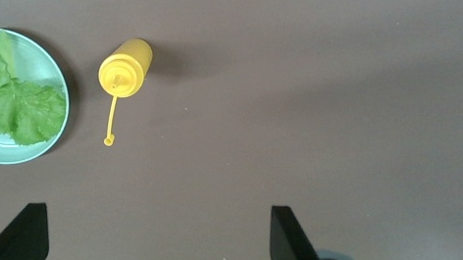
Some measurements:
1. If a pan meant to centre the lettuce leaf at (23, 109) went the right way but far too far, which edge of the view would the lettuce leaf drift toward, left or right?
right
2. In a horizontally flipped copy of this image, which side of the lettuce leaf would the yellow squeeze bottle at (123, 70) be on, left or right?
left
